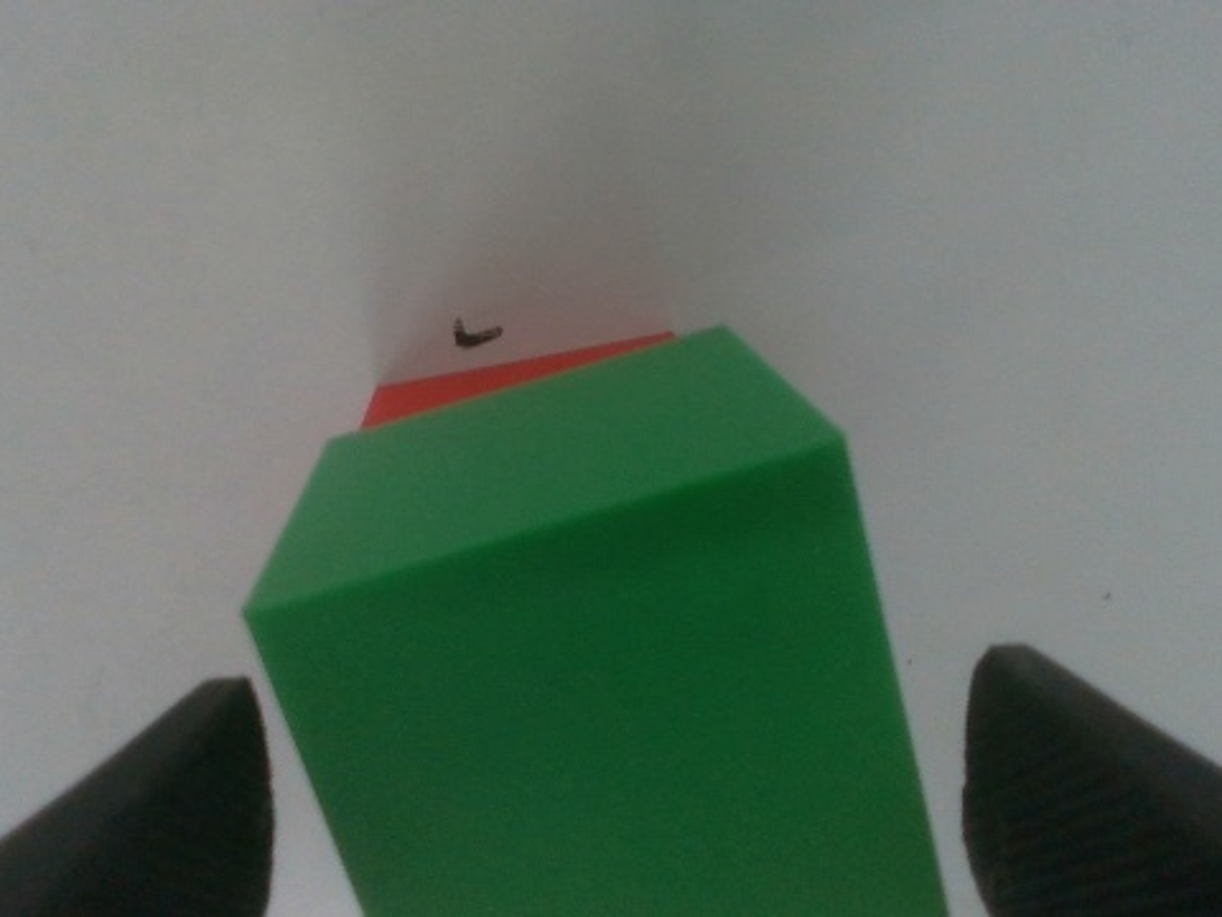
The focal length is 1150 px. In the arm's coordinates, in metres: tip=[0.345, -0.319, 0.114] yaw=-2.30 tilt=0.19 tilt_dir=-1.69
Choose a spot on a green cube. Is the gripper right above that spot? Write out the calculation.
Green cube: at (566, 607)
Spot straight below the gripper: (628, 758)
Gap right in the picture ≈ -0.007 m
Gap up in the picture ≈ 0.018 m
Picture right, in the arm's axes = (cos(yaw), sin(yaw)) = (cos(-2.30), sin(-2.30)) = (-0.666, -0.746)
Picture up, in the arm's axes = (-sin(yaw), cos(yaw)) = (0.746, -0.666)
Move = gap right * picture right + gap up * picture up = -0.007 * (-0.666, -0.746) + 0.018 * (0.746, -0.666) = (0.018, -0.007) m
New position = tip + move = (0.345, -0.319) + (0.018, -0.007) = (0.363, -0.326) m
Distance to move = sqrt(0.018^2 + (-0.007)^2) = 0.019 m
Lined up (within 0.02 m)? 0.019 < 0.02, so yes
